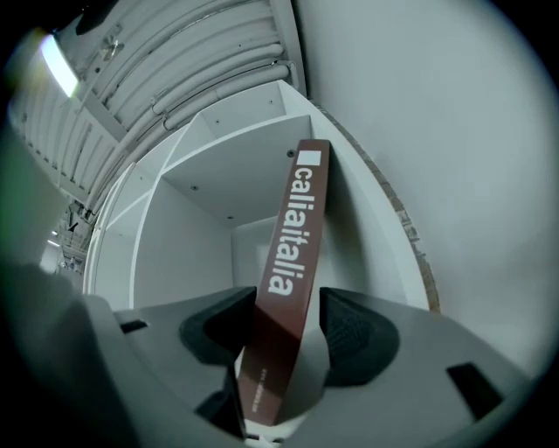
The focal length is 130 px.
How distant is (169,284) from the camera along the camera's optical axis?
148 millimetres

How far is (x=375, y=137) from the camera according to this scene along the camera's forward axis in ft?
1.39

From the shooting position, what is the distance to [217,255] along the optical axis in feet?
0.94

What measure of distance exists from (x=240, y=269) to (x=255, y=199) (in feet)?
0.62

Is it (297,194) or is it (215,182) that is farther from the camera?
(215,182)

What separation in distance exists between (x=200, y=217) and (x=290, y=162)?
0.22m

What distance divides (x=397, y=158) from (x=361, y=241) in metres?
0.47

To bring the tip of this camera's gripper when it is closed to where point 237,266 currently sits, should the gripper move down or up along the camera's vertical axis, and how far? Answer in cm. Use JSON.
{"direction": "down", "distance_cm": 6.7}

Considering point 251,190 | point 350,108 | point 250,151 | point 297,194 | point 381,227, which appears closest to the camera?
point 381,227

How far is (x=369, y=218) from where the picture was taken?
0.09 m

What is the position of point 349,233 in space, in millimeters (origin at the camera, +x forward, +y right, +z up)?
(144, 80, -14)

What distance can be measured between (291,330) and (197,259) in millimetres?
227

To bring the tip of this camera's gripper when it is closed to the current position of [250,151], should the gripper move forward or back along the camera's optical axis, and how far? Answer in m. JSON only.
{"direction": "forward", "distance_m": 0.074}

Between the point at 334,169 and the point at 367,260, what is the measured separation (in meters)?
0.10

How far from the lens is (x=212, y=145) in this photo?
0.16 meters

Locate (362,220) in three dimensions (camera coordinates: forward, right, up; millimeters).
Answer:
(106, 71, 1)

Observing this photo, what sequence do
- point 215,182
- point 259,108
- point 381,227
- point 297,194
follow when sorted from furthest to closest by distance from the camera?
point 259,108 > point 215,182 > point 297,194 > point 381,227

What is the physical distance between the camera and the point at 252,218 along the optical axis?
0.35 metres

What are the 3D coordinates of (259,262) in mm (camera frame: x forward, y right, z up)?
(331, -57, -105)

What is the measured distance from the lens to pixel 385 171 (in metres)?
0.43

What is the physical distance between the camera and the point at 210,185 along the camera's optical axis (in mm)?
223

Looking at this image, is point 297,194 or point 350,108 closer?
point 297,194

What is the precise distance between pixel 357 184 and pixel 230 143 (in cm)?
16.8

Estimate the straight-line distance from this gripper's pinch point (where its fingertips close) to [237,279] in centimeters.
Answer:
25.9

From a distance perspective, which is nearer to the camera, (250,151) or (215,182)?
(250,151)

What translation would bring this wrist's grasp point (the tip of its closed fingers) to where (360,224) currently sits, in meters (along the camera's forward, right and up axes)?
(0.004, 0.079, 0.050)

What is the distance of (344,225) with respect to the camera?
0.16 metres
